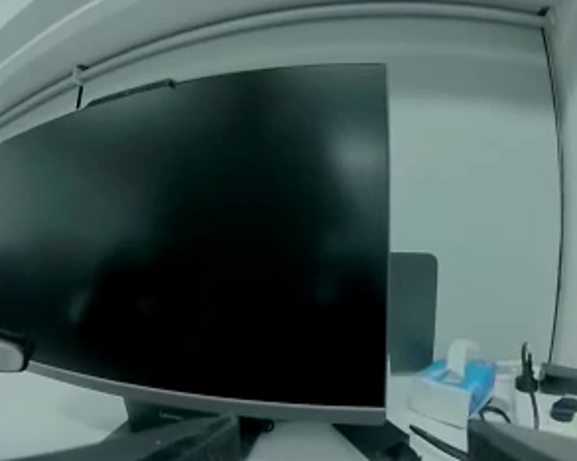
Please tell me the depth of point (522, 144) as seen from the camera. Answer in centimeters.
69.7 centimeters
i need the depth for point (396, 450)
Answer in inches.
11.3 inches
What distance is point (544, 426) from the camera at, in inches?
10.1 inches
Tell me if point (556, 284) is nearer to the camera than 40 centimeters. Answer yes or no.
no
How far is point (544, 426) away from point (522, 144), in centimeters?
76.5 centimeters
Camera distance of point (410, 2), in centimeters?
78.0 centimeters
